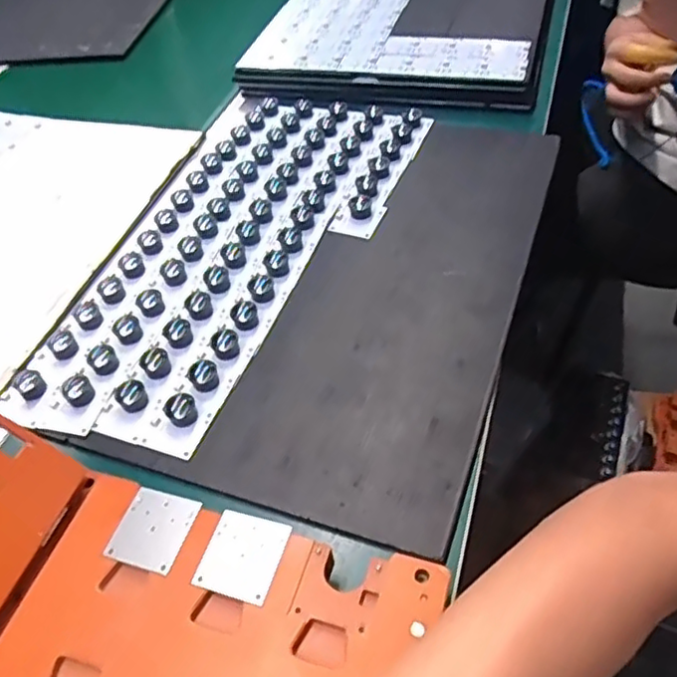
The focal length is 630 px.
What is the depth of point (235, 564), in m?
0.364
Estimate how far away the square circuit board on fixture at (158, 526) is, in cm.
38.4
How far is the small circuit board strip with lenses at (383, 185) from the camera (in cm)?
65.7
